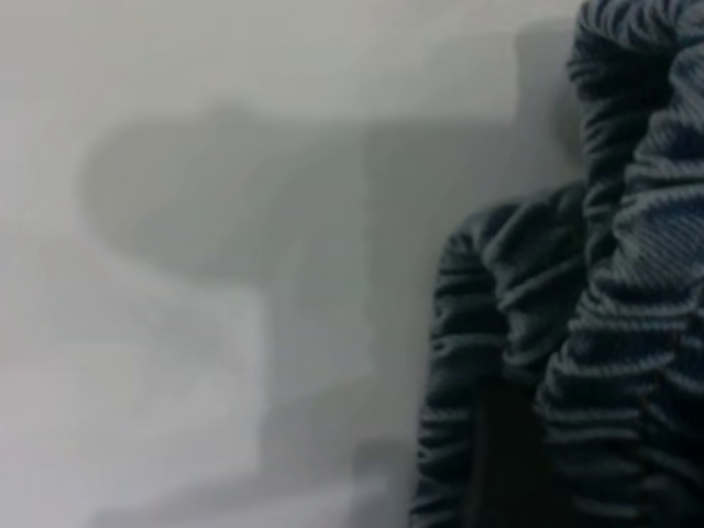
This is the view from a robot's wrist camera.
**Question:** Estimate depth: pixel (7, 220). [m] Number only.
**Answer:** 0.196

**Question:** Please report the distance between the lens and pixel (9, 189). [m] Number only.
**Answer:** 0.197

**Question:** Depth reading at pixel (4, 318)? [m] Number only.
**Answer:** 0.195

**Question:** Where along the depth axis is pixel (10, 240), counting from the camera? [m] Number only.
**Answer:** 0.196

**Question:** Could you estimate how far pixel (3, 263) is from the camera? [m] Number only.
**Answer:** 0.196

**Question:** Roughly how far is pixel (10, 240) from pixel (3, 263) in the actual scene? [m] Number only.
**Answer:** 0.007

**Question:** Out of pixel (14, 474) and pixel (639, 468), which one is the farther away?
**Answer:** pixel (14, 474)

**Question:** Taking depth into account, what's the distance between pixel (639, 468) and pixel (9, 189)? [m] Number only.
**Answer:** 0.179

